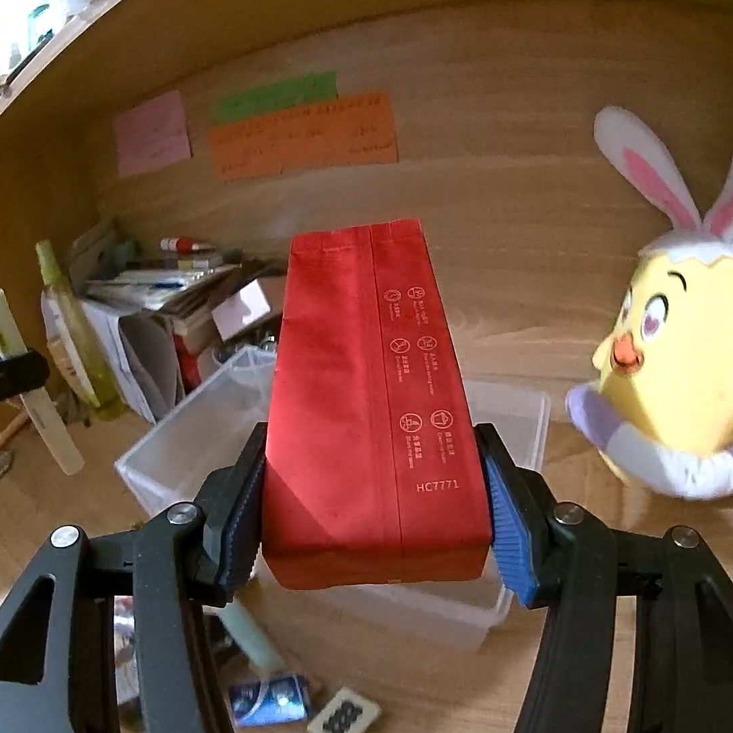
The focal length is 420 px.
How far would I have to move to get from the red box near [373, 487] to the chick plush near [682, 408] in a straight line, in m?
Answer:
0.203 m
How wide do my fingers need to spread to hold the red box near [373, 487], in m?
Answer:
0.053 m
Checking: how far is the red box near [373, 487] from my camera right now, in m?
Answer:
0.093 m
